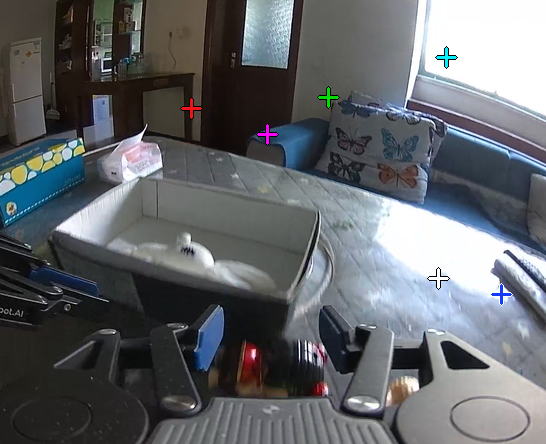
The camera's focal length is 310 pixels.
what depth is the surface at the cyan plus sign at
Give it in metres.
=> 2.10
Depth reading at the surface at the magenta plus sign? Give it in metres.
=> 1.51
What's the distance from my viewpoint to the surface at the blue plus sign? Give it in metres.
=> 0.38
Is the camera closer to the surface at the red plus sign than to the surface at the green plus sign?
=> no
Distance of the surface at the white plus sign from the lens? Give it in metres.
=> 0.41
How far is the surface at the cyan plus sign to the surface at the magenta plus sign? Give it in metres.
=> 1.88
